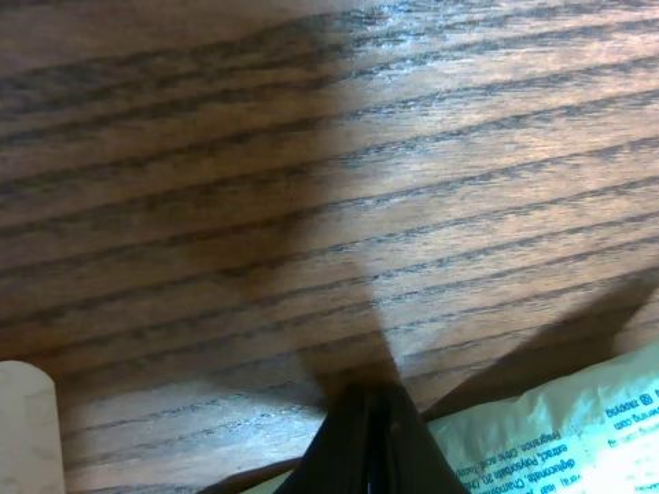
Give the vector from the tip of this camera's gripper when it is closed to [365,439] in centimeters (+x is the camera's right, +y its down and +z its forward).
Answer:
(-0.3, -0.4, -2.5)

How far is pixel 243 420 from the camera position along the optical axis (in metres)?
0.093

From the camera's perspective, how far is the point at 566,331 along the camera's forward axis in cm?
9.7

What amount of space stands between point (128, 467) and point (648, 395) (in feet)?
0.348

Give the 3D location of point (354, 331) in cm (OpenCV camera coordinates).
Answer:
(0.5, 1.7, 8.9)

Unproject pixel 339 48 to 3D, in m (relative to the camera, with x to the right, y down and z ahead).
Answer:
(0.002, -0.031, 0.069)

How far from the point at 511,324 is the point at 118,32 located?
88 mm

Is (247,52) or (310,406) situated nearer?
(247,52)

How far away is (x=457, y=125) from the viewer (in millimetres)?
76

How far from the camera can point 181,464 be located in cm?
9.5

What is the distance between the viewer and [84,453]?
0.298ft

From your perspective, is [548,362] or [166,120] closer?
[166,120]

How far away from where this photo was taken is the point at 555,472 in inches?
3.46

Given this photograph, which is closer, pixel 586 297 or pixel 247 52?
pixel 247 52

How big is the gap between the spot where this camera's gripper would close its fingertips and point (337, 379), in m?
0.010

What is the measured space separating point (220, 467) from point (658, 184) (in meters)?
0.110

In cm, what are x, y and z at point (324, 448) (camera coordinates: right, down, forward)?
(-0.1, 3.0, 6.6)

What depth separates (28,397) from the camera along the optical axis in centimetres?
7.6

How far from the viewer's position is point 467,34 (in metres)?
0.070

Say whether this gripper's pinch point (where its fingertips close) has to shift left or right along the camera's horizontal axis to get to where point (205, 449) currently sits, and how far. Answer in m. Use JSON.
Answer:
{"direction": "left", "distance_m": 0.034}

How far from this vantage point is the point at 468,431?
97 mm

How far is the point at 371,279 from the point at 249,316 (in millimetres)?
24

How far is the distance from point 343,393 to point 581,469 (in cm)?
5.2

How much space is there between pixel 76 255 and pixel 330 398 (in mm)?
54
